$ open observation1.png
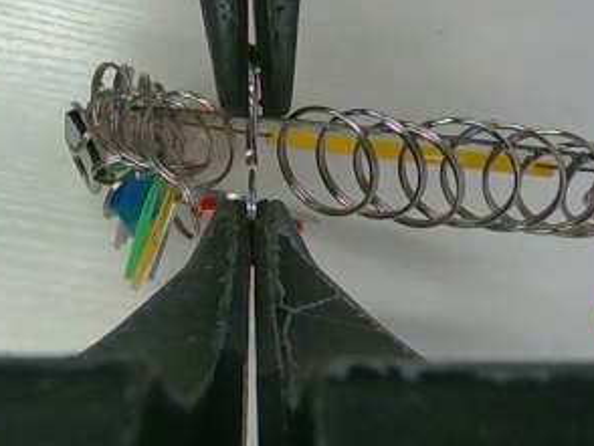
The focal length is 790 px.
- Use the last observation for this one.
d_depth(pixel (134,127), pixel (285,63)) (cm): 3.9
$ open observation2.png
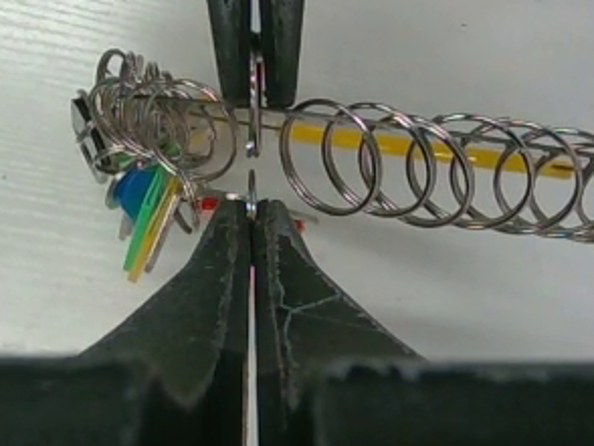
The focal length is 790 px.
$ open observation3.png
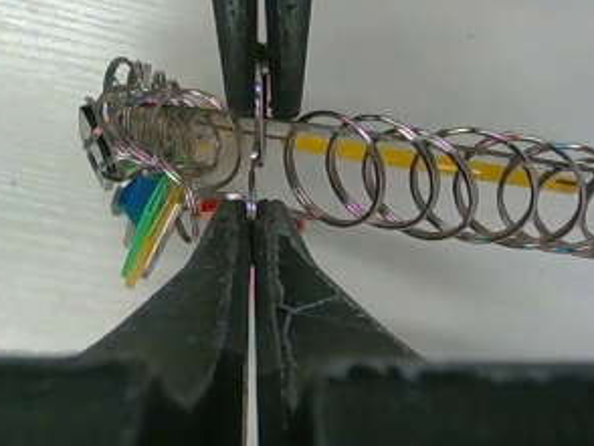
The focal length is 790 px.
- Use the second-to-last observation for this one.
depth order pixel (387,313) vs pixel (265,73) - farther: pixel (387,313)
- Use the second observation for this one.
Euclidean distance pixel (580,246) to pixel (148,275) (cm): 16.0
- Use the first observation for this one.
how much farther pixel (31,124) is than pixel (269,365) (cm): 20.2
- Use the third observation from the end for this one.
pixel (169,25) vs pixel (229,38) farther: pixel (169,25)
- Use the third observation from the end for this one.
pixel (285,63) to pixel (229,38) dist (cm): 1.2
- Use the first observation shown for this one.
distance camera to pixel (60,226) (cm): 28.0
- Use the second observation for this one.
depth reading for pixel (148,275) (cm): 28.0
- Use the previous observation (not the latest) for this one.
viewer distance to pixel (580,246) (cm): 30.2
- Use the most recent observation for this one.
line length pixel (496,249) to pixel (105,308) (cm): 14.3
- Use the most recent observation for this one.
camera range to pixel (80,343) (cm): 27.9
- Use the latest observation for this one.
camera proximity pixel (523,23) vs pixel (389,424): pixel (389,424)
